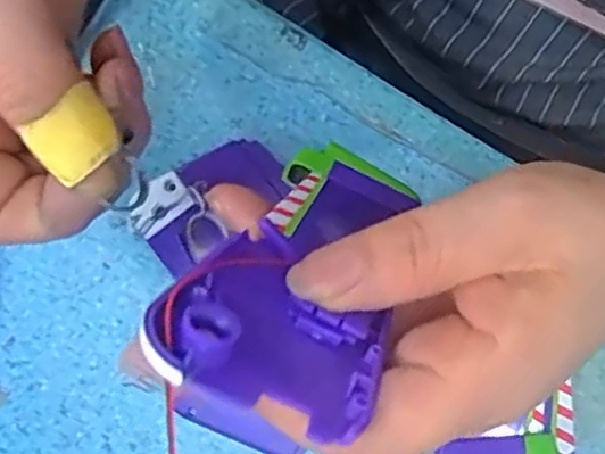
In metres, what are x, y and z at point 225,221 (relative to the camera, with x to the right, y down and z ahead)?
(-0.021, -0.001, 0.207)

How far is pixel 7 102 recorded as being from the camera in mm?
182

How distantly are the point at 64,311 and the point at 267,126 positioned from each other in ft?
0.368

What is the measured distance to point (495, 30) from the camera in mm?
332

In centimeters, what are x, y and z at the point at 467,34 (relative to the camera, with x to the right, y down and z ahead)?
(7.9, -9.0, 34.0)

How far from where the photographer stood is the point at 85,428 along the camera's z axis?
29.4 cm

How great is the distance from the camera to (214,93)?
1.047ft

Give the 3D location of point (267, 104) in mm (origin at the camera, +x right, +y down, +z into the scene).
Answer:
(-14, -52, 317)

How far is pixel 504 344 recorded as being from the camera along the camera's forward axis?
0.542 feet

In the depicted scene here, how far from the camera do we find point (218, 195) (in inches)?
8.16

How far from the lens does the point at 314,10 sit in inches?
18.43

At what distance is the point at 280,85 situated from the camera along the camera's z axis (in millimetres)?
318

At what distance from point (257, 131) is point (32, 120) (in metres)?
0.139

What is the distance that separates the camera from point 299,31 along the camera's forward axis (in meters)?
0.323
